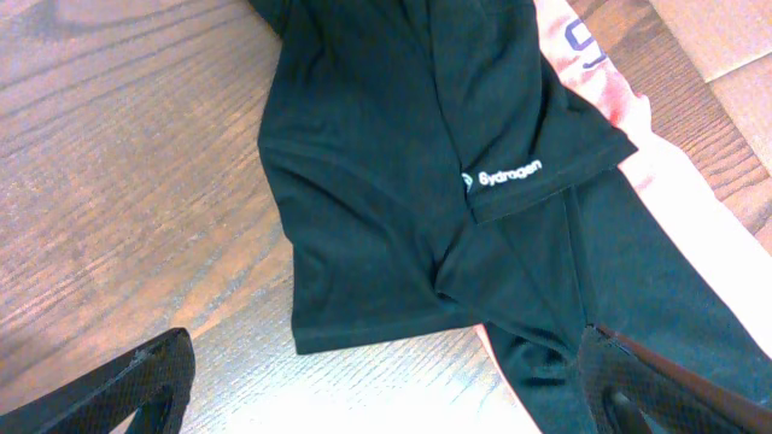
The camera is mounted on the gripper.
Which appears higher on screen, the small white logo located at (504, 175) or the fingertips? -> the small white logo located at (504, 175)
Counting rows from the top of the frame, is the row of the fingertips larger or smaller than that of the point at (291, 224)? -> larger
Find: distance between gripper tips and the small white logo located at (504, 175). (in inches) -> 9.4
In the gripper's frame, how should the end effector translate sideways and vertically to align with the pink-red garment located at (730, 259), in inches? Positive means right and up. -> 11.7, -4.0
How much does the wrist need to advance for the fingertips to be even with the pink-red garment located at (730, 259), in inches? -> 8.6
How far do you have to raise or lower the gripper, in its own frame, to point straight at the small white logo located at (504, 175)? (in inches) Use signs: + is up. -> -1.0
